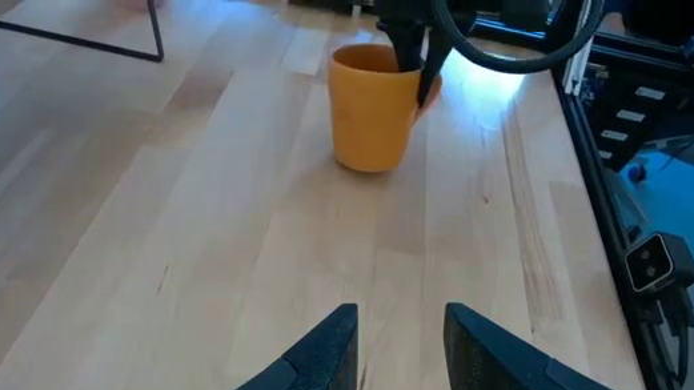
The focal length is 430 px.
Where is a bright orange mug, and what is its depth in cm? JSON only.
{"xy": [377, 112], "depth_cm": 38.3}
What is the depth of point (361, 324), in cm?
34.4
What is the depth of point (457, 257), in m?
0.402
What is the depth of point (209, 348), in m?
0.311
